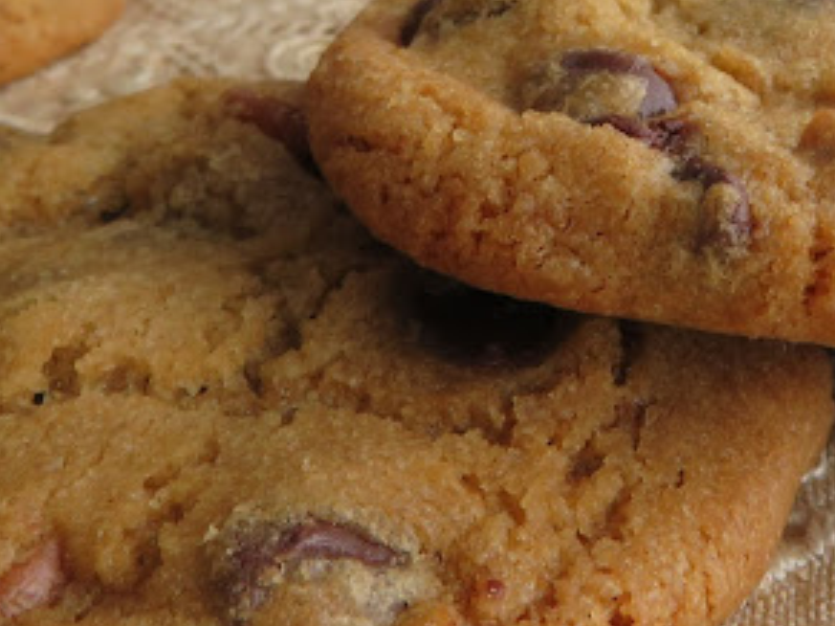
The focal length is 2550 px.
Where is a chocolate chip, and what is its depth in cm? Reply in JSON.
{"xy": [291, 558], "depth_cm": 16.5}
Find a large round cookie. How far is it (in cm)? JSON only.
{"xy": [187, 469], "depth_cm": 17.3}
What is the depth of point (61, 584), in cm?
16.7
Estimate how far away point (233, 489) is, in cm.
17.0
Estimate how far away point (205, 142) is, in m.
0.211
